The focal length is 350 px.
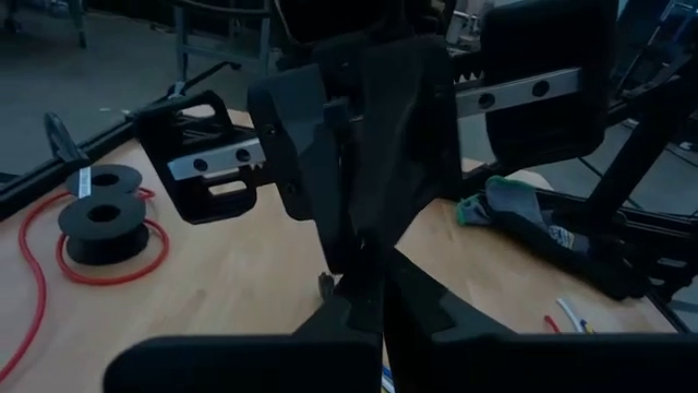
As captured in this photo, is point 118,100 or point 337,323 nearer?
point 337,323

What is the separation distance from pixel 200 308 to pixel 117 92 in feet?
8.760

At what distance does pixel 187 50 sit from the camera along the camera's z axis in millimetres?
2376

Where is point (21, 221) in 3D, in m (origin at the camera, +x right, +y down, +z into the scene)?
(-0.318, 0.021, 0.337)

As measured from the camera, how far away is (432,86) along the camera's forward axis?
120 millimetres

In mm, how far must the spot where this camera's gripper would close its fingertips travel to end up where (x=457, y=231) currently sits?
387

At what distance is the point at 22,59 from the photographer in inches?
98.72

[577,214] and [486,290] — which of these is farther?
[577,214]

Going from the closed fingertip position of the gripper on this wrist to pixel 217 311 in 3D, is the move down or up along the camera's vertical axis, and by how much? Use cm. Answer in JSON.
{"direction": "down", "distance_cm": 7.6}

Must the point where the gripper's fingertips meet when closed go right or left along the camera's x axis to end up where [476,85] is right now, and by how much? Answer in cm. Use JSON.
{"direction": "right", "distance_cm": 3.9}

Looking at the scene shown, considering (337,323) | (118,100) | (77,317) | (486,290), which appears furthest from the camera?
(118,100)

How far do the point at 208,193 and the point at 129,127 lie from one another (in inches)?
16.88

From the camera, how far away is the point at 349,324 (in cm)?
6.1

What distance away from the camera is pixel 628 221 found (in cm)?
55.6

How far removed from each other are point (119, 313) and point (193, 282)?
60mm

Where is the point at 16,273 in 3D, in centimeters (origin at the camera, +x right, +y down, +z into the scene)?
(-27.8, 6.1, 29.1)

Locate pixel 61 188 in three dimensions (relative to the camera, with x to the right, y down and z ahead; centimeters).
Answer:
(-31.9, -1.2, 38.5)

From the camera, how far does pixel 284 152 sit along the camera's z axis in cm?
14.1

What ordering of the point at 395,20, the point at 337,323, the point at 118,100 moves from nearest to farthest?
the point at 337,323 → the point at 395,20 → the point at 118,100

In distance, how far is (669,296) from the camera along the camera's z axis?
1.979ft

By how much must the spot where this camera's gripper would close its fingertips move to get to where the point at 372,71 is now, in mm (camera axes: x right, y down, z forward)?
(-3, -63, 10)

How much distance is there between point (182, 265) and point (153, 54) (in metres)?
3.573

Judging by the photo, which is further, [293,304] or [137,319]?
[293,304]

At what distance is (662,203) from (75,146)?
3381 millimetres

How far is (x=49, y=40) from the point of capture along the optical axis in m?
2.936

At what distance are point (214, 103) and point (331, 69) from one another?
0.198 feet

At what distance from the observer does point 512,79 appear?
13.8 cm
